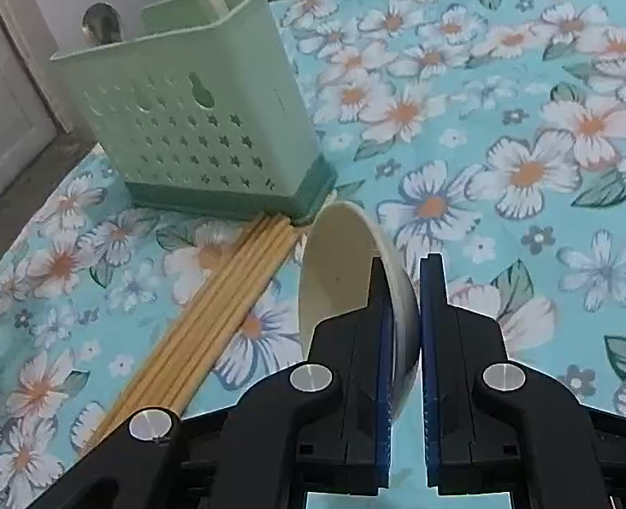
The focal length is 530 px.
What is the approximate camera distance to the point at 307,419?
7.8cm

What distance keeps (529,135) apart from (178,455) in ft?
0.943

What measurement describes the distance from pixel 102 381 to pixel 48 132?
1.720 m

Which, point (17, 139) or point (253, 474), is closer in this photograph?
point (253, 474)

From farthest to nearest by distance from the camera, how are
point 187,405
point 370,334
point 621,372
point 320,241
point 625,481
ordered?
point 187,405 → point 621,372 → point 320,241 → point 370,334 → point 625,481

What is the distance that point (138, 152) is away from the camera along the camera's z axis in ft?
1.199

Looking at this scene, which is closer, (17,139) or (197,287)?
(197,287)

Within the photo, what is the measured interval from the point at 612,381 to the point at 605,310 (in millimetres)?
37

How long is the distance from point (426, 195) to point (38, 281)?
306mm

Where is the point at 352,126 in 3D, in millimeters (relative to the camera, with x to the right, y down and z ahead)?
(28, -93, 376)

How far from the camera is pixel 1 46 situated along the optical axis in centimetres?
146.4

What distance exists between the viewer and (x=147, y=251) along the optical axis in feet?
1.188

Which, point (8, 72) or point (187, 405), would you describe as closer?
point (187, 405)

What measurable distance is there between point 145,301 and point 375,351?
10.62 inches

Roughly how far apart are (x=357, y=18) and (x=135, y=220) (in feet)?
0.954

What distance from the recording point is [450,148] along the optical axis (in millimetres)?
320

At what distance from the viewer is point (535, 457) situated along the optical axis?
63 millimetres

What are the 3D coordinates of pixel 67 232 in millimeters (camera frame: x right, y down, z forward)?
(-207, -9, 407)

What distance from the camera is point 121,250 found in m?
0.379

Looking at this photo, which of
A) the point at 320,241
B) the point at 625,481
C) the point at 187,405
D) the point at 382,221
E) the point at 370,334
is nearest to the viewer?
the point at 625,481

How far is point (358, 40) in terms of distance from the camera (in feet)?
1.510

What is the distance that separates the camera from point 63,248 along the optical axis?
399mm

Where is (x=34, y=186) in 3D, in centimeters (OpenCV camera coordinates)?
(-93.3, -17.5, 156.8)
